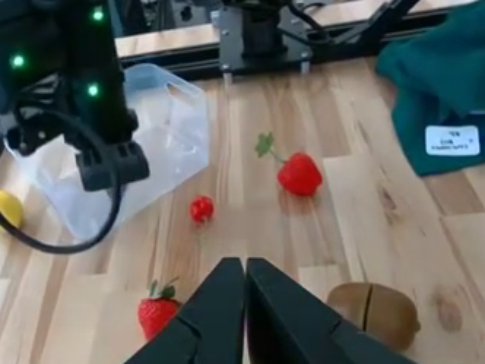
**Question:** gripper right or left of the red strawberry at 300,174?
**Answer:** left

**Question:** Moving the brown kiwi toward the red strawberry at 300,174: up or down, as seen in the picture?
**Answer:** up

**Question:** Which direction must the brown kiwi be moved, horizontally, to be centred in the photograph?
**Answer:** left

